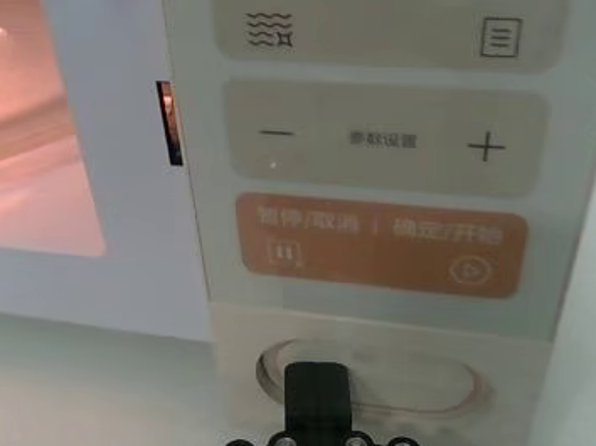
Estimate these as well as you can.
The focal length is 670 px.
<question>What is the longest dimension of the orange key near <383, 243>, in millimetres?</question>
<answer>It measures roughly 60 millimetres.</answer>
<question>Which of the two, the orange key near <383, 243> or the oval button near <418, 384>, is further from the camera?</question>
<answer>The oval button, it's more distant.</answer>
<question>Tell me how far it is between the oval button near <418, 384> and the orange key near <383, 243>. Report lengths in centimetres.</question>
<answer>Around 4.5 centimetres.</answer>
